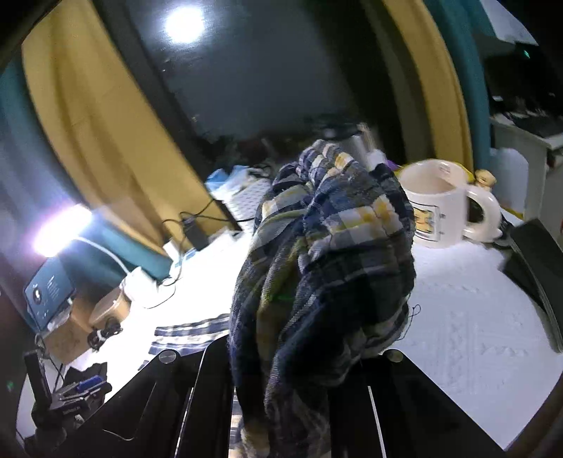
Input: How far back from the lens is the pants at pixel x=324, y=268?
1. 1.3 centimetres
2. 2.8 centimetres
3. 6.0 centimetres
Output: 3
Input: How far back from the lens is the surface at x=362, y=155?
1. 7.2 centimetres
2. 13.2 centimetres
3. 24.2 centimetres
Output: 3
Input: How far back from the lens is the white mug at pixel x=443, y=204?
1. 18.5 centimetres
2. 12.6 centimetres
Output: 1
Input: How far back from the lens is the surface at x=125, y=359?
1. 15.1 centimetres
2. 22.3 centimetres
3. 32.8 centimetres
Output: 3
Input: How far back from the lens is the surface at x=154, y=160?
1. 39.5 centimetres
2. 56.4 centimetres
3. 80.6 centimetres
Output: 1
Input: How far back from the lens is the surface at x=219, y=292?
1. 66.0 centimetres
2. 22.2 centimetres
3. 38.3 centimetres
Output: 3
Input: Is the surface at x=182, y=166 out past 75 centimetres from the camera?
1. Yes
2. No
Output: 2
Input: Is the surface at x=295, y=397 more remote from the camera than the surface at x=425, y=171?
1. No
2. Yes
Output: 1
